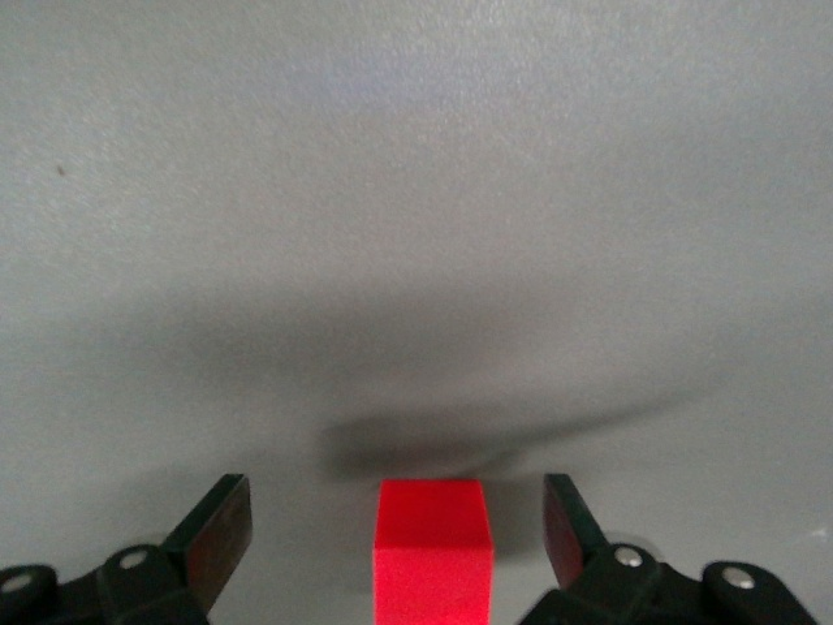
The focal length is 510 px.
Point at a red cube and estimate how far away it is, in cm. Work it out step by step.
Location: (432, 550)
Edge pixels: (374, 552), (492, 552)
Size in pixels = 492 − 374 = 118 px
True size ≈ 3.3 cm
Depth = focal length × true size ÷ size in pixels = 510 × 3.3 ÷ 118 = 14.3 cm
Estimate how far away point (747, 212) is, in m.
0.154
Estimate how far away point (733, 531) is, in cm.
18.2
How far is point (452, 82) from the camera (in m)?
0.142
